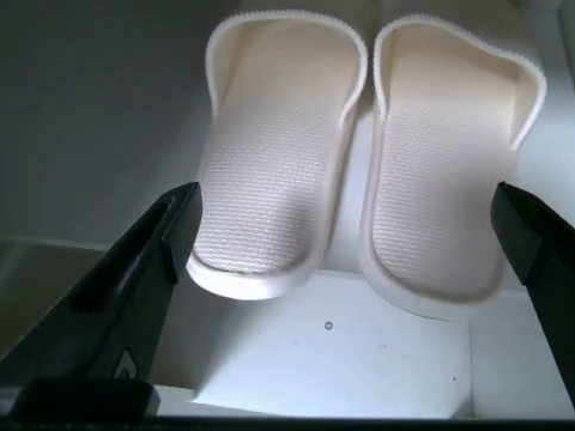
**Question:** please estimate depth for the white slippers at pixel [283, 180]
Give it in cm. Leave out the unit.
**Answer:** 18.3

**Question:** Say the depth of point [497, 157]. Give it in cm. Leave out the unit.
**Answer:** 17.7

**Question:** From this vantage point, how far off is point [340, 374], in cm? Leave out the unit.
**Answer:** 34.8

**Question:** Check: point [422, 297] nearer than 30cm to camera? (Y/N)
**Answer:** Y.

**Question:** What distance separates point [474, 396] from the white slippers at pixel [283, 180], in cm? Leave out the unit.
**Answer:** 29.1

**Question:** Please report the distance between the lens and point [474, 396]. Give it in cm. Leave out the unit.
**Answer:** 33.6

